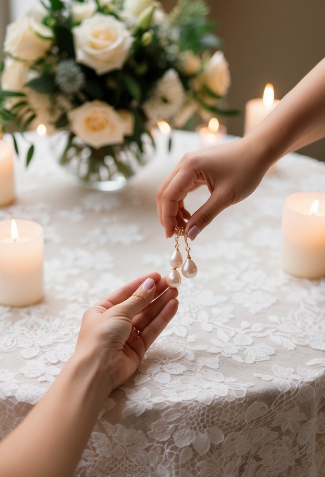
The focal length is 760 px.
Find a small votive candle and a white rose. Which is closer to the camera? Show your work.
Small votive candle: pixel (211, 132), depth ≈ 139.7 cm
White rose: pixel (99, 123), depth ≈ 102.3 cm
Comparison: 102.3 < 139.7
Closer: white rose
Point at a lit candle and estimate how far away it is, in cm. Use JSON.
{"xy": [259, 108], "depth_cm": 125.0}
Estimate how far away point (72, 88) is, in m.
1.022
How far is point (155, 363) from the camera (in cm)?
79.8
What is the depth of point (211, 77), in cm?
111.8
